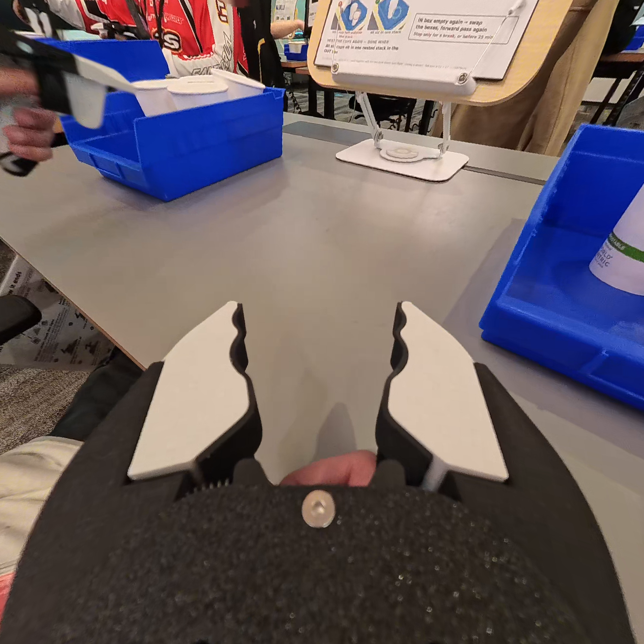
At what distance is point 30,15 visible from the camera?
42.42 inches

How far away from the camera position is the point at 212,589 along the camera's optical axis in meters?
0.04

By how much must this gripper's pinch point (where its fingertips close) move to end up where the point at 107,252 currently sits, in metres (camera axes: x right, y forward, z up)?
(-0.246, 0.167, 0.070)

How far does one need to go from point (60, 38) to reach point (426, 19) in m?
1.64

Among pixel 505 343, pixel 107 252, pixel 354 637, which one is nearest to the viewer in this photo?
pixel 354 637

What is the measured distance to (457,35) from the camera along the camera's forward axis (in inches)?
13.65

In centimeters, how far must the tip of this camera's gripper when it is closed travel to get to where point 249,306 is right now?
12.7

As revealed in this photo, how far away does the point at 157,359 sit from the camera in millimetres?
210

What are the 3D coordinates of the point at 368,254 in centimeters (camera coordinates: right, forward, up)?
(5.3, 30.8, 7.7)

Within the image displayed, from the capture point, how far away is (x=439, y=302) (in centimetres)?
25.5

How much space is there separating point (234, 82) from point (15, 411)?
49.81 inches

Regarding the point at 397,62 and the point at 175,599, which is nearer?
the point at 175,599

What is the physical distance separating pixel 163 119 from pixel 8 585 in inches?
17.85

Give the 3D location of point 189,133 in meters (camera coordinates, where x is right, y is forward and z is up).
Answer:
(-0.182, 0.371, 0.259)

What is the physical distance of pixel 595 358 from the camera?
0.16m

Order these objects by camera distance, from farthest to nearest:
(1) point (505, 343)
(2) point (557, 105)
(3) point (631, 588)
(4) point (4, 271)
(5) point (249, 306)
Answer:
1. (4) point (4, 271)
2. (2) point (557, 105)
3. (5) point (249, 306)
4. (1) point (505, 343)
5. (3) point (631, 588)

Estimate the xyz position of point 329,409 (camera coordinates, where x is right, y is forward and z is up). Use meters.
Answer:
(0.005, 0.183, -0.059)

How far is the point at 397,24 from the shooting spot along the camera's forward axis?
14.73 inches

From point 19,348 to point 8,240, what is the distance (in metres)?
0.39

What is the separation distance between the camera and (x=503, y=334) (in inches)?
7.61

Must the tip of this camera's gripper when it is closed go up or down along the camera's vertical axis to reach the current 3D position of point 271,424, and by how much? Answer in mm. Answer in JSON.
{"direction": "down", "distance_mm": 76}

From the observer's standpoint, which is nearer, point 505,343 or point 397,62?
point 505,343

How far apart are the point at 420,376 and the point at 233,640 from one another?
6.8 cm

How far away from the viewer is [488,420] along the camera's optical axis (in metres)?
0.07

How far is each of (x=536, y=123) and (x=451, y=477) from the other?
5.983 feet

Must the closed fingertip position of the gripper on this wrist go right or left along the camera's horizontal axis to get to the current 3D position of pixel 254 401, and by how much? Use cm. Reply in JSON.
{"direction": "left", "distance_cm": 1.8}

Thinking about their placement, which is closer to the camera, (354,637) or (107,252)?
(354,637)
